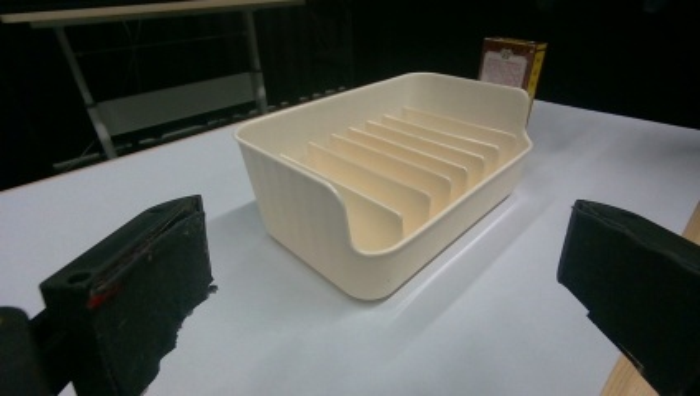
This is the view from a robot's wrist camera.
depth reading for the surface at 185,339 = 0.219 m.
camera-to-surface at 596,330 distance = 0.214 m.
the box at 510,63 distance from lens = 0.377 m.
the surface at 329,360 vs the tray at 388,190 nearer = The surface at 329,360.
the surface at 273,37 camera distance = 2.005 m.
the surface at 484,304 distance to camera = 0.235 m.
